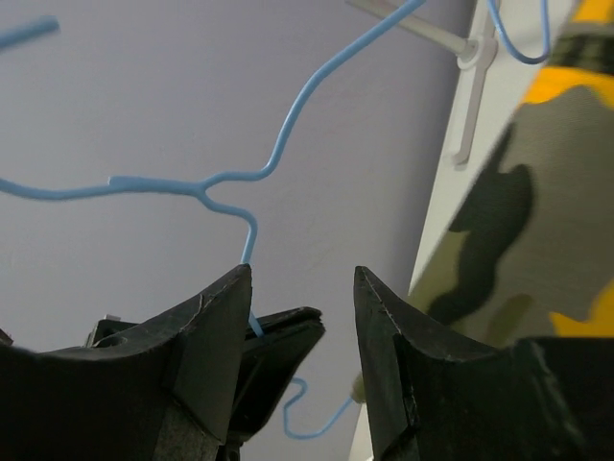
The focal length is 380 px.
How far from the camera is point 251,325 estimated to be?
19.6 cm

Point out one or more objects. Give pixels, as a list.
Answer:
- trousers (523, 216)

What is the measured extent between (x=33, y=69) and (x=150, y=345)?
0.593m

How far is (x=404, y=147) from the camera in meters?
0.688

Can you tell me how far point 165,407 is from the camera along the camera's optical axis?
6.6cm

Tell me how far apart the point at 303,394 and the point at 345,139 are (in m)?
0.461

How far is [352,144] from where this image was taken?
25.84 inches

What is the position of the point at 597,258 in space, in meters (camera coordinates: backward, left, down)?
(-0.128, -0.098, 0.011)

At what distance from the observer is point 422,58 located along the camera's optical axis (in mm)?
675

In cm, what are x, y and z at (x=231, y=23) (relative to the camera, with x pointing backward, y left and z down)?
(-56.8, 12.6, -31.1)

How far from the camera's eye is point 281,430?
2.271 feet

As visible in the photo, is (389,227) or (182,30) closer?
(182,30)

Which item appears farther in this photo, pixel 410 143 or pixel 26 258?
pixel 410 143

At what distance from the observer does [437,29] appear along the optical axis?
56.3cm

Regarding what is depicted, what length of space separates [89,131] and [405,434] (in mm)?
592

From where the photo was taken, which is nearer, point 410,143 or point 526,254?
point 526,254

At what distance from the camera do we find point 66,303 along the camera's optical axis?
1.782 feet

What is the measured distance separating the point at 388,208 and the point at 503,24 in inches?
13.50
